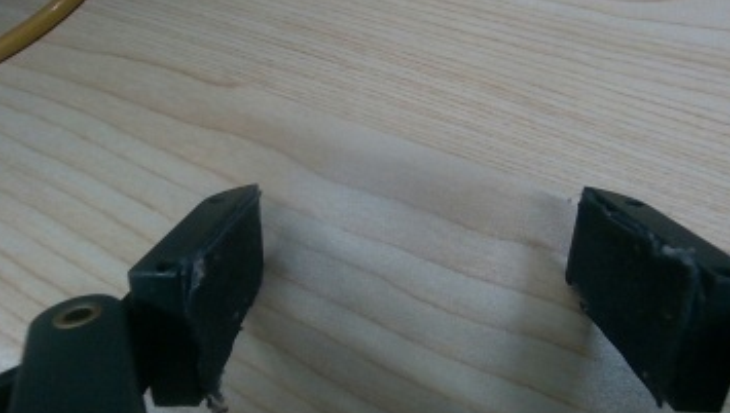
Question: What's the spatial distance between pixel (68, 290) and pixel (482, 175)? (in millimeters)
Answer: They're about 141 mm apart.

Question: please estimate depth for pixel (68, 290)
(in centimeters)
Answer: I'd estimate 15 cm.

